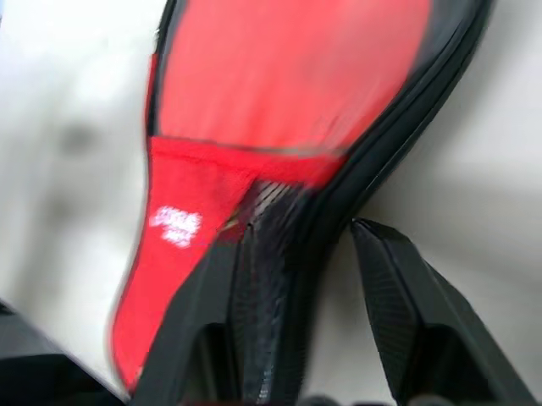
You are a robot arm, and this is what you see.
Give me the direct distance from point 406,347 to point 400,124. I need it in meters.
Answer: 0.058 m
Camera-to-point 418,274 range (meters)?
Answer: 0.070 m
please estimate depth for point 400,124
I need it in meters.
Answer: 0.092 m
closer to camera: point 164,41 or point 451,159?
Answer: point 451,159
Which of point 443,54 and point 173,93 is at the greater distance from the camera?
Answer: point 173,93
What's the z-distance of point 406,347 from the camera (meters)?
Answer: 0.065 m
